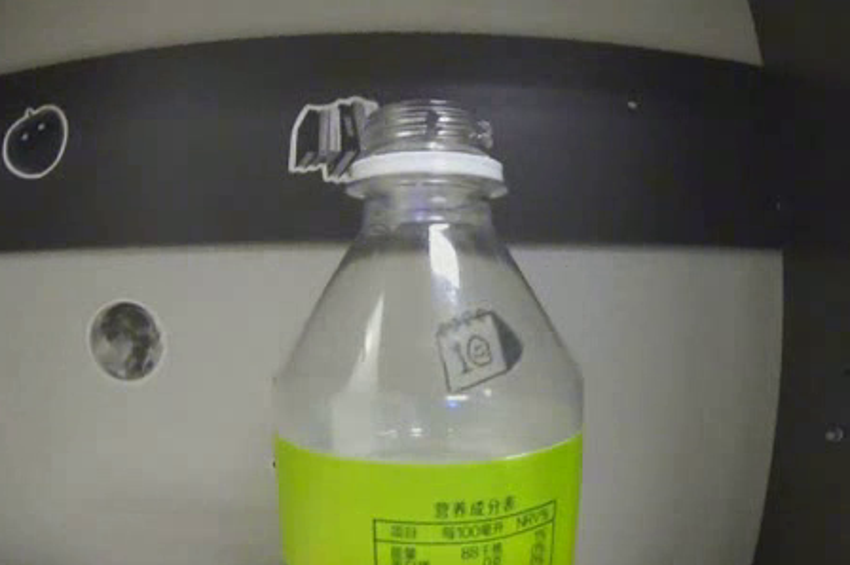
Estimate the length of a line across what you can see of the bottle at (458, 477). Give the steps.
True size ~ 5.7 cm
Edges: (279, 477), (579, 477)
Size in pixels = 579 - 279 = 300 px
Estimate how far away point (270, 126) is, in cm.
27.3
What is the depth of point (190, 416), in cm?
27.7
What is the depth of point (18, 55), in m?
0.263
